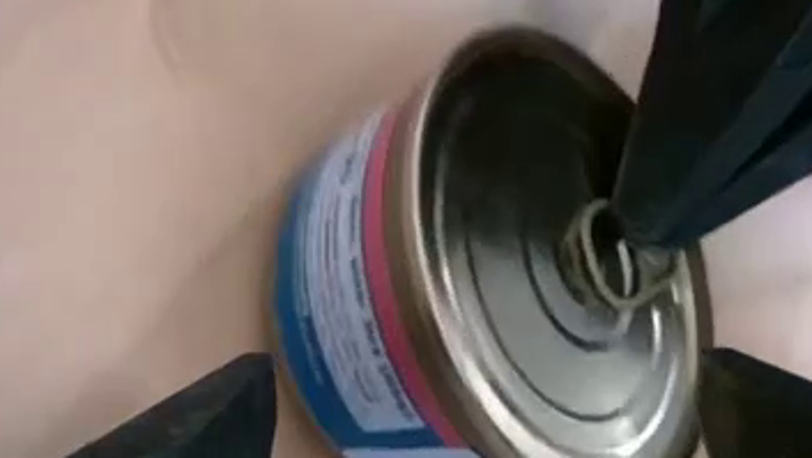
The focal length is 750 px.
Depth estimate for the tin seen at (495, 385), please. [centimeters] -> About 11.7 cm
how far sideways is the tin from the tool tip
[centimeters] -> Right: 0.3 cm
